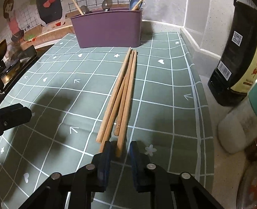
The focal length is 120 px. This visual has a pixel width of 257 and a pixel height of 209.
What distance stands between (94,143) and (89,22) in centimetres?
28.3

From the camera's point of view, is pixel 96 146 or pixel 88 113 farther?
pixel 88 113

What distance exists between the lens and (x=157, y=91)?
0.18 metres

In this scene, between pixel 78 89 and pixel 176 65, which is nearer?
pixel 78 89

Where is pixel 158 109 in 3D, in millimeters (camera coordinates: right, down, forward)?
(42, 6, 158)

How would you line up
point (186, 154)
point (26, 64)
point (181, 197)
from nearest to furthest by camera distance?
1. point (181, 197)
2. point (186, 154)
3. point (26, 64)

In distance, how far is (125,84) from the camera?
182 mm

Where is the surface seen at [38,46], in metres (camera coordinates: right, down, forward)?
(-0.477, -0.332, 0.423)

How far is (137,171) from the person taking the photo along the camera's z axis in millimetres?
71

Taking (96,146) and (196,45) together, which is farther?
(196,45)

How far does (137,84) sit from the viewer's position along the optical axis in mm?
192

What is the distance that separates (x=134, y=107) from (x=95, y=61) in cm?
14.8

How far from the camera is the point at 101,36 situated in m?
0.26

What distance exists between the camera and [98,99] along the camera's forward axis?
17.2 cm

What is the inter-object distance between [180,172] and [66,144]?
14.1 cm

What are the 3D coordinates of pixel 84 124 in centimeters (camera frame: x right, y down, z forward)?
(-5.8, 2.5, 14.4)

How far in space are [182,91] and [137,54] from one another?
0.14m

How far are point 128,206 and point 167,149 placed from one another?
0.08 metres

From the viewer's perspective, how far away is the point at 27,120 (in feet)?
0.32

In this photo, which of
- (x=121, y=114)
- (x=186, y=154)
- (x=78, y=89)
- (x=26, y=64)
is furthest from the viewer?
(x=26, y=64)

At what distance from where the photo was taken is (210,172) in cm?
9.1

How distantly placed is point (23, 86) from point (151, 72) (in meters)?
0.32

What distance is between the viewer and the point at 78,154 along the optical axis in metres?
0.12
